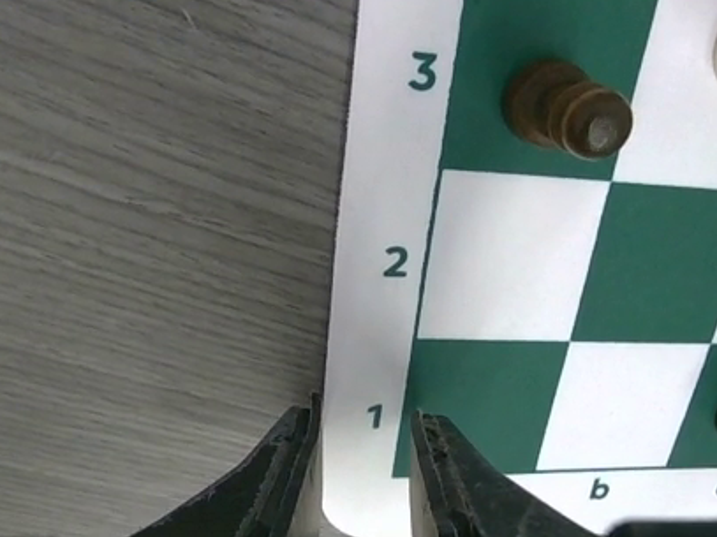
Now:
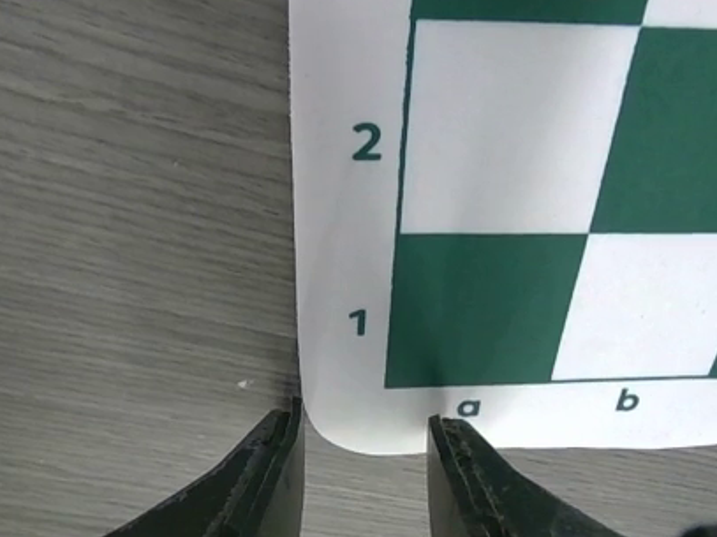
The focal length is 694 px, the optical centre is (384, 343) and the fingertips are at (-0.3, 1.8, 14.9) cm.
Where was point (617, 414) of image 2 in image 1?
[591, 502]
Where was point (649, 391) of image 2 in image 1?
[617, 481]
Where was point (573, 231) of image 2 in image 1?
[557, 339]
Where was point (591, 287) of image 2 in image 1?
[570, 387]
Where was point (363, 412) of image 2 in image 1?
[371, 495]
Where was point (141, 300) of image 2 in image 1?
[165, 381]
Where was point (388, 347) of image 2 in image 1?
[397, 439]
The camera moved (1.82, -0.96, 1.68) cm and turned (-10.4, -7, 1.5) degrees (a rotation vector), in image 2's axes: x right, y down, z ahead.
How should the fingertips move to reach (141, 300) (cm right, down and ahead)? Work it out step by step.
Match in image 1: (165, 381)
Lens distortion: small
Corrected for the turn = (165, 381) rotated by (10.4, 7, -1.5) degrees = (254, 260)
Disparity in x = 254 − 141 = 113 px
Pixels from centre = 254 − 384 = -130 px
Depth = (focal length × move right − pixels from centre × move ahead) ÷ disparity = (694 × 1.82 − (-130) × 1.68) ÷ 113 = (1263.08 − (-218.4)) ÷ 113 = 1481.48 ÷ 113 = 13.1 cm
Right of the camera = (x − centre x) × depth ÷ focal length = (141 − 384) × 13.1 ÷ 694 = -4.6 cm
Down from the camera = (y − centre y) × depth ÷ focal length = (300 − 343) × 13.1 ÷ 694 = -0.8 cm
From the fingertips = (right, down, depth) − fingertips = (-4.6, -0.8, 13.1) − (-0.3, 1.8, 14.9) = (-4.3, -2.6, -1.8) cm
Between the fingers? no
